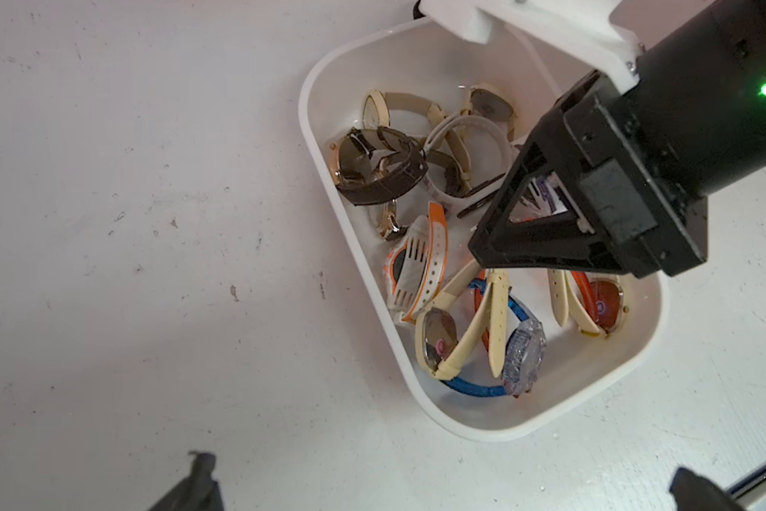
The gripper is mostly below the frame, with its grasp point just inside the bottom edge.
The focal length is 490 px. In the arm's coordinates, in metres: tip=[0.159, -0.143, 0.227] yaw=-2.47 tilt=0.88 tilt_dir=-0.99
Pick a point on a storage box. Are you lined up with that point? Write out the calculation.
Storage box: pixel (496, 431)
Where the gripper would land if it went straight down: (399, 468)
Gap right in the image ≈ 0.046 m
Gap up in the image ≈ 0.018 m
Image right, in the arm's axes = (cos(yaw), sin(yaw)) = (cos(-2.47), sin(-2.47)) = (-0.783, -0.622)
Image up, in the arm's axes = (-sin(yaw), cos(yaw)) = (0.622, -0.783)
Move = gap right × image right + gap up × image up = 0.046 × (-0.783, -0.622) + 0.018 × (0.622, -0.783) = (-0.025, -0.043) m
New position = tip + move = (0.159, -0.143) + (-0.025, -0.043) = (0.134, -0.186) m
Length of the move = √((-0.025)² + (-0.043)²) = 0.050 m
Lined up (within 0.02 m)? 0.050 ≥ 0.02, so no
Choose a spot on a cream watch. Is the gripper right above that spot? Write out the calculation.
Cream watch: pixel (440, 337)
Where the gripper would land if it went straight down: (399, 468)
Gap right in the image ≈ 0.023 m
Gap up in the image ≈ 0.070 m
Image right, in the arm's axes = (cos(yaw), sin(yaw)) = (cos(-2.47), sin(-2.47)) = (-0.783, -0.622)
Image up, in the arm's axes = (-sin(yaw), cos(yaw)) = (0.622, -0.783)
Move = gap right × image right + gap up × image up = 0.023 × (-0.783, -0.622) + 0.070 × (0.622, -0.783) = (0.026, -0.069) m
New position = tip + move = (0.159, -0.143) + (0.026, -0.069) = (0.185, -0.212) m
Length of the move = √(0.026² + (-0.069)²) = 0.074 m
Lined up (within 0.02 m)? 0.074 ≥ 0.02, so no
